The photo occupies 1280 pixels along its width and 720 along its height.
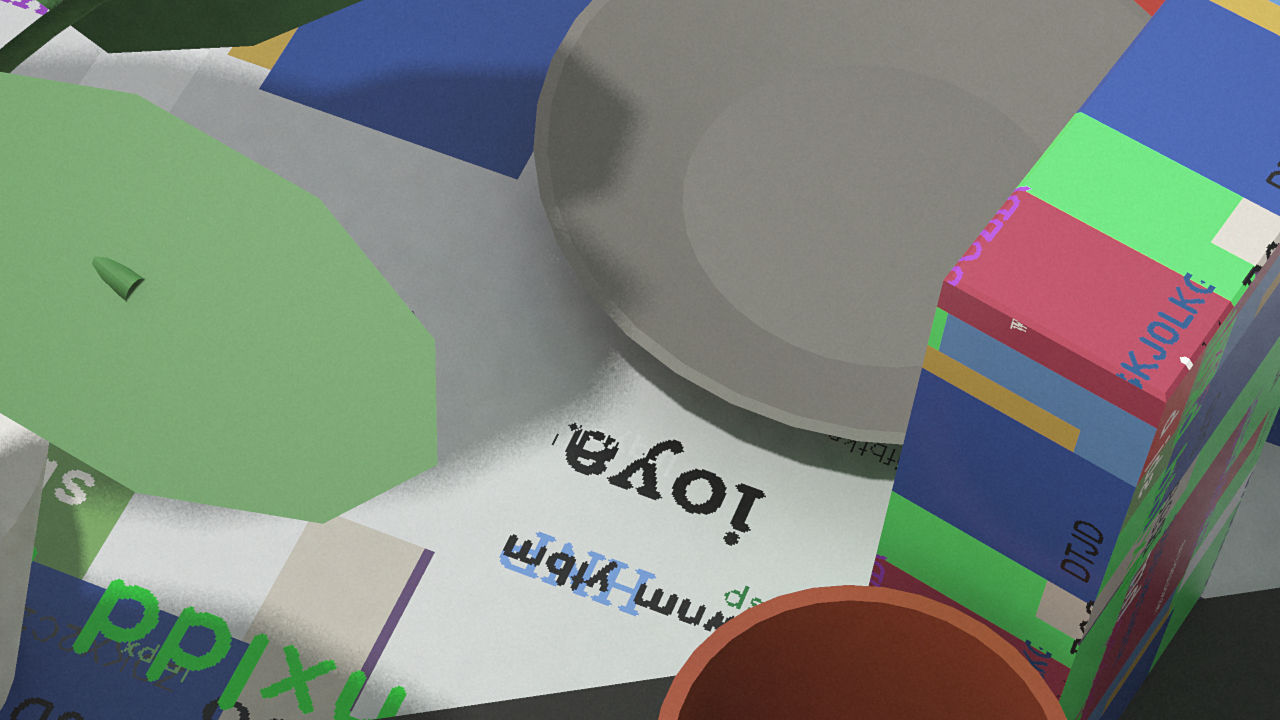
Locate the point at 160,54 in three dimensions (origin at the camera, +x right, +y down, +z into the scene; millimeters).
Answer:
(-111, -71, 706)

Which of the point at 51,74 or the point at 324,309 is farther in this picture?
the point at 51,74

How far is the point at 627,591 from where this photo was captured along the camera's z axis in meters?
0.628

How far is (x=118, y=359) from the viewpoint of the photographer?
41.2 centimetres

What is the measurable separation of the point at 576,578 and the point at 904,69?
0.526ft

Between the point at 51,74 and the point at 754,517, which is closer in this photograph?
the point at 754,517

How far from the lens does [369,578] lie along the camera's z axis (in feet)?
2.052

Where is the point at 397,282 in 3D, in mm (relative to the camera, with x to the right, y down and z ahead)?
(-53, -17, 672)

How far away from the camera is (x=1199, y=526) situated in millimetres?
567

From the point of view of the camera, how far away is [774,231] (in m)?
0.683

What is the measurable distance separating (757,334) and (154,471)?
0.270 metres

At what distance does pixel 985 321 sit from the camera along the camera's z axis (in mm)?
457

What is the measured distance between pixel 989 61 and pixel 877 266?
6.6cm

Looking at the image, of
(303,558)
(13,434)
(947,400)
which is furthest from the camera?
(303,558)

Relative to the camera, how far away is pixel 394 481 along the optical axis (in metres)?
0.410

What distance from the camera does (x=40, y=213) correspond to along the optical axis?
416 mm

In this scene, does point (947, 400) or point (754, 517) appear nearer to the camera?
point (947, 400)

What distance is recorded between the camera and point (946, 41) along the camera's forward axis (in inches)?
28.16

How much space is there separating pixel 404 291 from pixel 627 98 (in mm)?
69

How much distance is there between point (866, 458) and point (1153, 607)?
0.100 meters

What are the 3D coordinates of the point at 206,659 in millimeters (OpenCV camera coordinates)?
(-87, 60, 611)

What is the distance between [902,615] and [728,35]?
239mm

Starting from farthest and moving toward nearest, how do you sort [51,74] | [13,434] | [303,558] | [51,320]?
[51,74]
[303,558]
[13,434]
[51,320]
